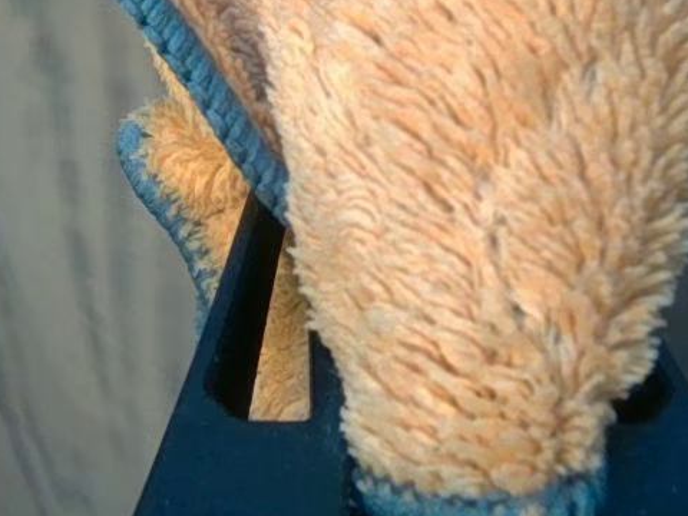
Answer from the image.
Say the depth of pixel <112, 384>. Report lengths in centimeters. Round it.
Measured from the camera, pixel <112, 384> is 22 centimeters away.
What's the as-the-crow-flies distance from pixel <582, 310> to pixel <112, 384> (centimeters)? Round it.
The estimated distance from pixel <112, 384> to pixel <582, 310> is 17 centimeters.
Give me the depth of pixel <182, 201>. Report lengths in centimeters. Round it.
From where the picture was taken, pixel <182, 201> is about 11 centimeters away.
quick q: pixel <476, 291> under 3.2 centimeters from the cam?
No.
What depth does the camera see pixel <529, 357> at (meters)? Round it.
The distance between the lens and pixel <529, 357> is 0.07 meters.
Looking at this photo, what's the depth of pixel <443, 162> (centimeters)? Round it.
Pixel <443, 162> is at a depth of 6 centimeters.
